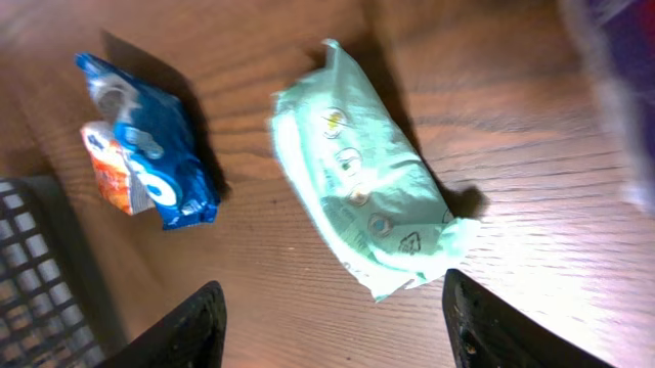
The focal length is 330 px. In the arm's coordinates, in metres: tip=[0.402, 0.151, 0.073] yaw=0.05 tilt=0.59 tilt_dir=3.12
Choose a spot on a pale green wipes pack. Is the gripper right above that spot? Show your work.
Pale green wipes pack: pixel (396, 239)
Going straight down, the gripper lands at: (411, 210)
Gap right in the picture ≈ -0.002 m
Gap up in the picture ≈ -0.011 m
Picture right, in the arm's axes = (cos(yaw), sin(yaw)) = (cos(0.05), sin(0.05)) = (0.999, 0.050)
Picture up, in the arm's axes = (-sin(yaw), cos(yaw)) = (-0.050, 0.999)
Move = gap right × picture right + gap up × picture up = -0.002 × (0.999, 0.050) + (-0.011) × (-0.050, 0.999) = (-0.001, -0.011) m
New position = tip + move = (0.402, 0.151) + (-0.001, -0.011) = (0.401, 0.140) m
Length of the move = √((-0.001)² + (-0.011)²) = 0.011 m
Lined up (within 0.02 m)? 0.011 < 0.02, so yes
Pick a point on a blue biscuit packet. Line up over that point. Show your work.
Blue biscuit packet: pixel (144, 111)
Going straight down, the gripper lands at: (411, 210)
Gap right in the picture ≈ -0.176 m
Gap up in the picture ≈ 0.029 m
Picture right, in the arm's axes = (cos(yaw), sin(yaw)) = (cos(0.05), sin(0.05)) = (0.999, 0.050)
Picture up, in the arm's axes = (-sin(yaw), cos(yaw)) = (-0.050, 0.999)
Move = gap right × picture right + gap up × picture up = -0.176 × (0.999, 0.050) + 0.029 × (-0.050, 0.999) = (-0.177, 0.020) m
New position = tip + move = (0.402, 0.151) + (-0.177, 0.020) = (0.225, 0.171) m
Length of the move = √((-0.177)² + 0.020²) = 0.178 m
Lined up already (within 0.02 m)? 0.178 ≥ 0.02, so no
